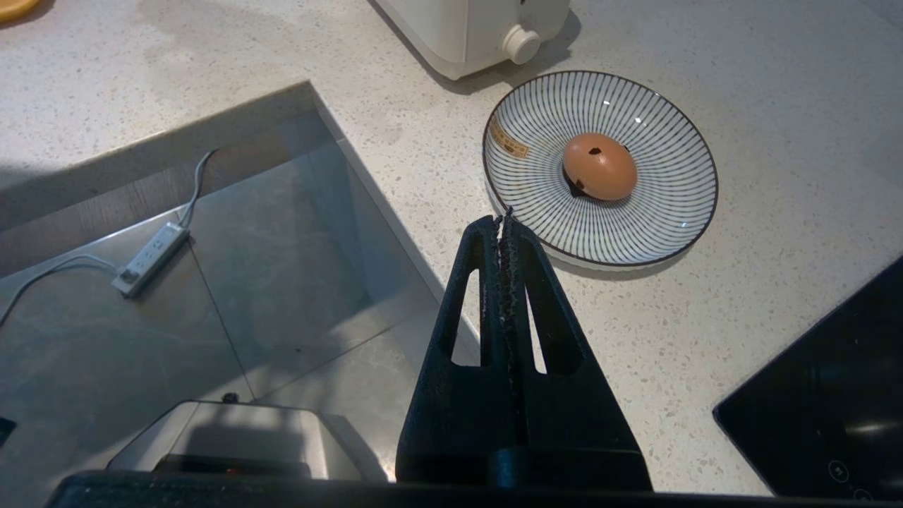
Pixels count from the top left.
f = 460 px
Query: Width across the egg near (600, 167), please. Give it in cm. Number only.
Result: 5
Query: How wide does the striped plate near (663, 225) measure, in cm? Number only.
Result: 18
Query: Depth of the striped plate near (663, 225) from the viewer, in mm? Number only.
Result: 347
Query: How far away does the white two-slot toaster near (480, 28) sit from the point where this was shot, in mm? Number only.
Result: 343
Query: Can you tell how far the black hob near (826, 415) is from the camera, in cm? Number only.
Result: 29
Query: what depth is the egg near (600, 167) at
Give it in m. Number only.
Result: 0.32
